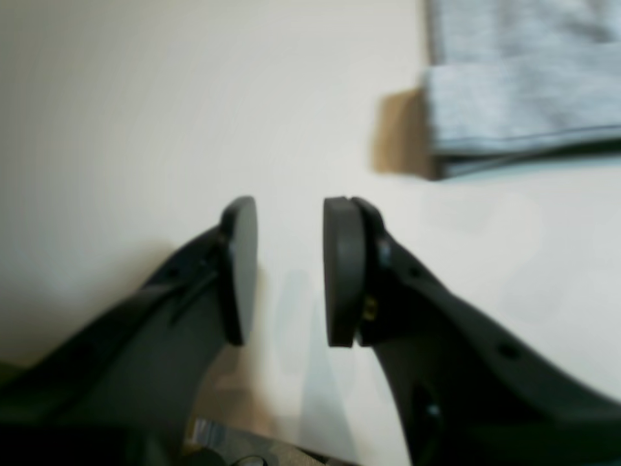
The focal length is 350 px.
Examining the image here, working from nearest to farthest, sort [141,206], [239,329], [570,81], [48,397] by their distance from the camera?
[48,397], [239,329], [570,81], [141,206]

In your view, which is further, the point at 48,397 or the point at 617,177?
the point at 617,177

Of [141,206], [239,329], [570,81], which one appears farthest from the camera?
[141,206]

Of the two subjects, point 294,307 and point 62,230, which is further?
point 62,230

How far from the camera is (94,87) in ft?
0.85

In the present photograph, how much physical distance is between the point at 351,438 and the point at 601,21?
212 millimetres

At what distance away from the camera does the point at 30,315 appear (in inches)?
9.10

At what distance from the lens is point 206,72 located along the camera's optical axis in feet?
0.75

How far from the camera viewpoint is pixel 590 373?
13.0 cm

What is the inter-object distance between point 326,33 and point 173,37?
0.12 meters

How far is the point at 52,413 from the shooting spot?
0.148 ft

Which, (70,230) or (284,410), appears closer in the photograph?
(284,410)

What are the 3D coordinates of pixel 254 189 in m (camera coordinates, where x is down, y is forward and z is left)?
(-0.024, 0.196, 0.032)

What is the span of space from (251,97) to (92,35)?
0.17m

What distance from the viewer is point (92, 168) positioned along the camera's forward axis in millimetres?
242

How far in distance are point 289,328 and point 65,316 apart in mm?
159

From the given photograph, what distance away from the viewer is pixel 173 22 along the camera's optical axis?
9.73 inches

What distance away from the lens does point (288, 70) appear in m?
0.21

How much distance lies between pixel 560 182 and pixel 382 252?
0.355ft

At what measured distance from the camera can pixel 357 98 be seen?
0.614 feet

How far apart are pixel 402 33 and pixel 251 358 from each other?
18.5cm

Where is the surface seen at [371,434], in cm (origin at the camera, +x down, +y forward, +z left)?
(8.6, 14.9, -2.6)

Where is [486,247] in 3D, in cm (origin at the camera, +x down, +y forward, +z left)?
(0.6, 15.2, -7.4)
